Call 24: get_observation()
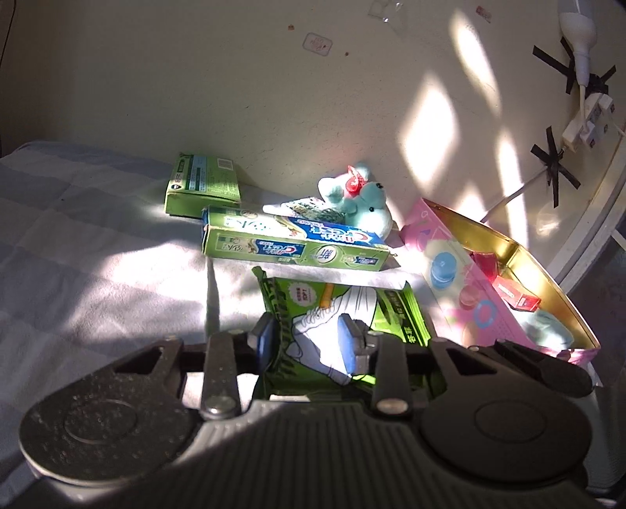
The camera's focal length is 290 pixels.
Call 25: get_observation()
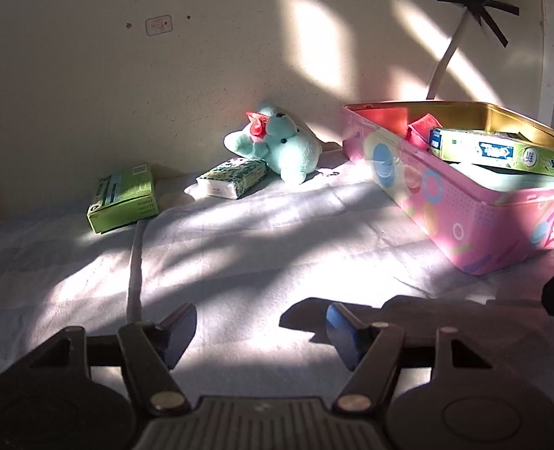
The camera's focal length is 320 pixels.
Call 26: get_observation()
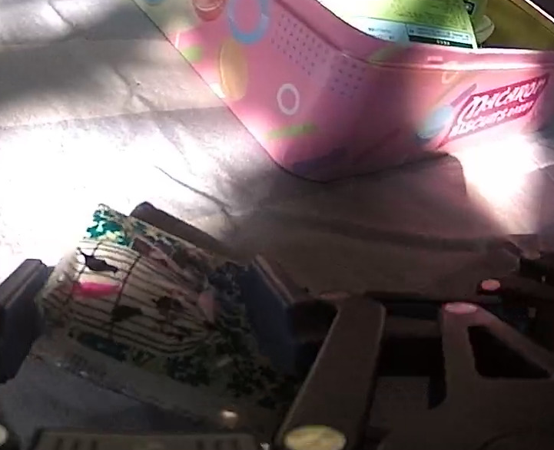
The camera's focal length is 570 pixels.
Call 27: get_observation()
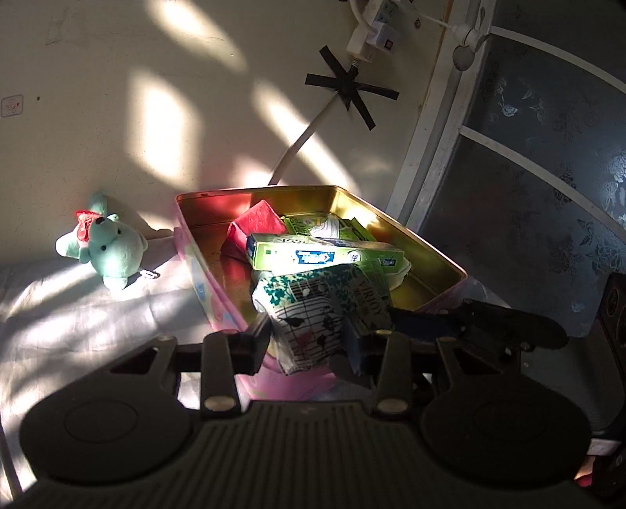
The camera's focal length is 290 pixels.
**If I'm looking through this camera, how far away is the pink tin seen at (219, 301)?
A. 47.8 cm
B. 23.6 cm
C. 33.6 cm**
B

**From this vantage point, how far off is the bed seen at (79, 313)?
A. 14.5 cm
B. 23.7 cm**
B

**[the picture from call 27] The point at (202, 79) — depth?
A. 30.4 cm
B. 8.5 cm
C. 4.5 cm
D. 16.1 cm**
A

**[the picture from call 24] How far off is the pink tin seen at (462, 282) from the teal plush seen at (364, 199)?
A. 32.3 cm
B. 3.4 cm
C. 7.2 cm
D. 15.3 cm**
D

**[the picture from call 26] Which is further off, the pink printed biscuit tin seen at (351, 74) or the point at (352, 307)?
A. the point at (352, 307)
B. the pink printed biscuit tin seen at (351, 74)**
B

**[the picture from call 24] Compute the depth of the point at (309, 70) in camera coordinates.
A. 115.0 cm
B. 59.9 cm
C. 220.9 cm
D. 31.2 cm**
D

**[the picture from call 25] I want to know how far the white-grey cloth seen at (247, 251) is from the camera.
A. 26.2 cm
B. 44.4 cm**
A

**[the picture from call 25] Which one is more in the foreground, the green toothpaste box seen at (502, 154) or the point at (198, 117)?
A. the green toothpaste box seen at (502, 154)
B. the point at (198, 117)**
A

